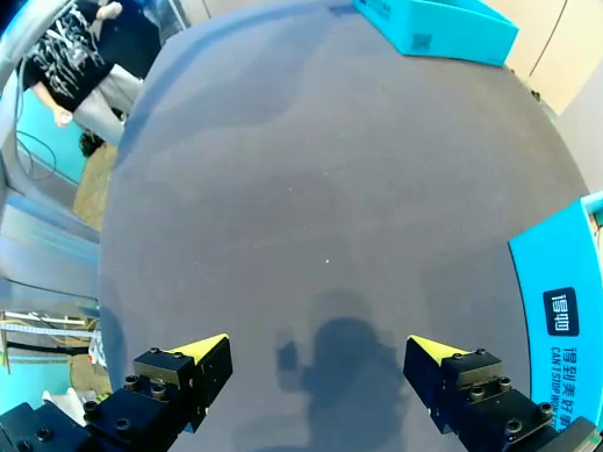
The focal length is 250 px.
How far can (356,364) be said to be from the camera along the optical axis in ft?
0.744

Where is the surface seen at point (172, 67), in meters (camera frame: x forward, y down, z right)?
(0.511, -0.451, -0.366)

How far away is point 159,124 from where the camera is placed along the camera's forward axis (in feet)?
1.359

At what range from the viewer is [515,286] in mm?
218

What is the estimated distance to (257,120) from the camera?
362 millimetres

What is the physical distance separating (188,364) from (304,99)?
0.392 m

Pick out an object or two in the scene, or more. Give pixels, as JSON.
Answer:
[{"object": "teal wall", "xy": [47, 137]}]

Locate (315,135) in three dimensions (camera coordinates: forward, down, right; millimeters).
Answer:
(333, -130, 18)

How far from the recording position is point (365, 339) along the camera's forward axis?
234 millimetres

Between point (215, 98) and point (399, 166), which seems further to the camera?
point (215, 98)

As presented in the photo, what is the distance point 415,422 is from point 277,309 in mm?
214

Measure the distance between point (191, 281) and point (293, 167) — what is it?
20.0 cm

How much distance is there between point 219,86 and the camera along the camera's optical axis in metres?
0.419

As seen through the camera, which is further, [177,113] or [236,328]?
[177,113]

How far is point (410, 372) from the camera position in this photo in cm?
7.8

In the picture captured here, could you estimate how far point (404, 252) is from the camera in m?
0.259

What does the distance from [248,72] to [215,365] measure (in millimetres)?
504

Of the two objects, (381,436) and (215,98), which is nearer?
(381,436)
